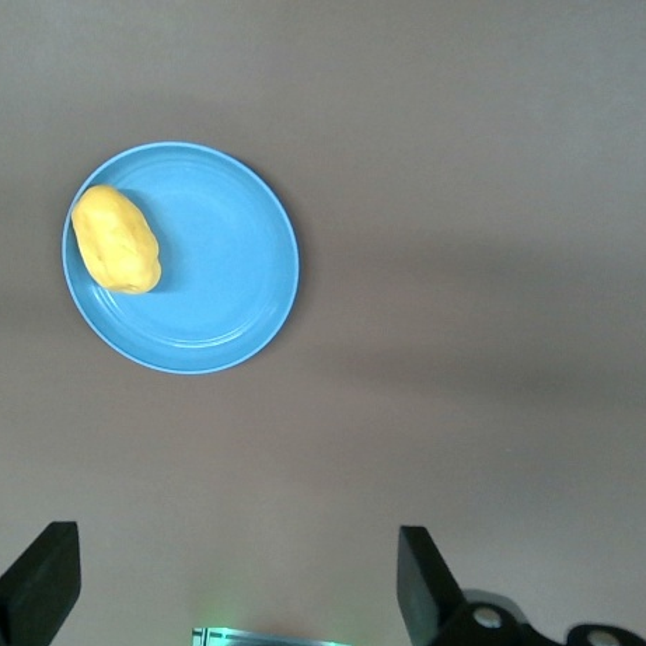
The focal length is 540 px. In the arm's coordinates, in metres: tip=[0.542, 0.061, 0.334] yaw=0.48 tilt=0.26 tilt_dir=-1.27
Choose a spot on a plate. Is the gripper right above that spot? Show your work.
Plate: pixel (222, 300)
Going straight down, the gripper lands at: (280, 274)
Offset right in the image: about -0.051 m
Offset up in the image: about -0.027 m
Image right, in the arm's axes = (cos(yaw), sin(yaw)) = (cos(0.48), sin(0.48)) = (0.887, 0.462)
Image up, in the arm's axes = (-sin(yaw), cos(yaw)) = (-0.462, 0.887)
Move = offset right * image right + offset up * image up = -0.051 * (0.887, 0.462) + (-0.027) * (-0.462, 0.887) = (-0.033, -0.048) m
Target = tip + move = (0.542, 0.061) + (-0.033, -0.048) = (0.509, 0.013) m
Distance to move = sqrt((-0.033)^2 + (-0.048)^2) = 0.058 m
Lined up (within 0.02 m)? 0.058 >= 0.02, so no
